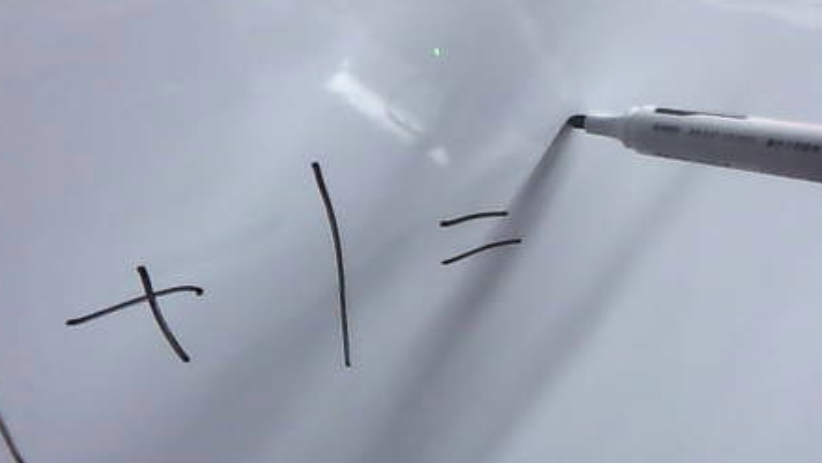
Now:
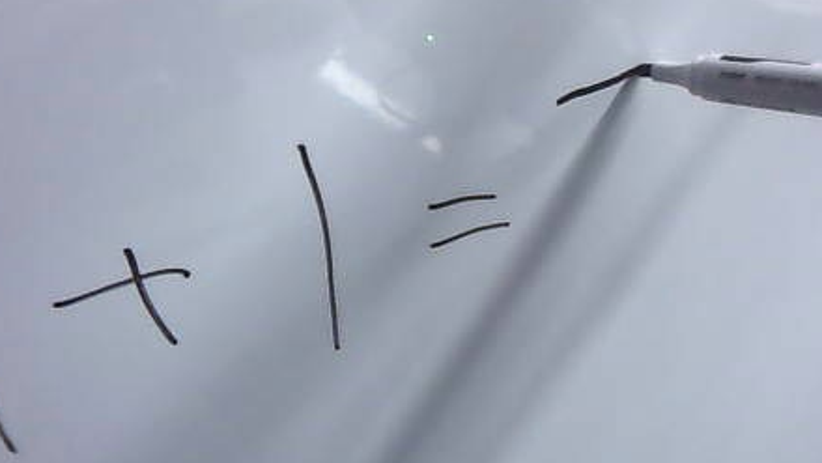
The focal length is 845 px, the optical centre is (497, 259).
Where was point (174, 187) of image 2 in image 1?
[186, 204]
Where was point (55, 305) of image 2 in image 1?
[68, 322]
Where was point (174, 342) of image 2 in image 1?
[186, 360]
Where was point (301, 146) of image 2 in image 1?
[315, 164]
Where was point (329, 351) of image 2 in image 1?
[339, 369]
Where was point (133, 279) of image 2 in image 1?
[146, 296]
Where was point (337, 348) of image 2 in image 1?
[348, 365]
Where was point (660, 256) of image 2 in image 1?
[670, 271]
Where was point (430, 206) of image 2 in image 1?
[443, 223]
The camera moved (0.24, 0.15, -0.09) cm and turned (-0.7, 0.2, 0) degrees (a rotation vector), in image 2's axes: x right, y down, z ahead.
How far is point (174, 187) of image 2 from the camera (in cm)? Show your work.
In image 1: (186, 204)
Lens distortion: small
With the camera's turn undone = (186, 204) rotated by (0.7, -0.2, 0) degrees = (182, 194)
Disparity in x = 182 - 174 = 8 px, too small to triangulate
Depth by eye ≈ 22.1 cm
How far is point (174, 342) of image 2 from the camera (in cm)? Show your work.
In image 1: (186, 360)
Lens distortion: small
With the camera's turn undone = (186, 360) rotated by (0.7, -0.2, 0) degrees = (183, 350)
Disparity in x = 183 - 174 = 9 px, too small to triangulate
Depth by eye ≈ 24.0 cm
